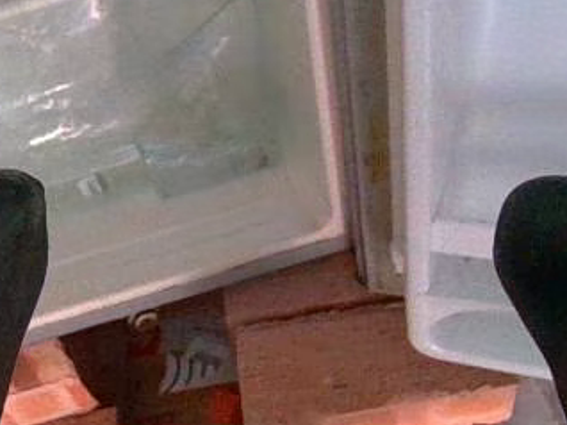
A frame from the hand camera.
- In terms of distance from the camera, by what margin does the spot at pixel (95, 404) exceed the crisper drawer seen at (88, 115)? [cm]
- 13.5 cm.
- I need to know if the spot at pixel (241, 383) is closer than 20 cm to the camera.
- No.
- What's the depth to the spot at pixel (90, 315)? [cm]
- 58.4 cm.
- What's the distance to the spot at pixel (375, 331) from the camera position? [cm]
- 58.9 cm.
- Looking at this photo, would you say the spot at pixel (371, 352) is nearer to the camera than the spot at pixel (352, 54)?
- No.
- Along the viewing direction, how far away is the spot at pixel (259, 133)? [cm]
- 62.4 cm.
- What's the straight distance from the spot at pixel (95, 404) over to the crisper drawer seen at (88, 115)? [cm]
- 29.6 cm.
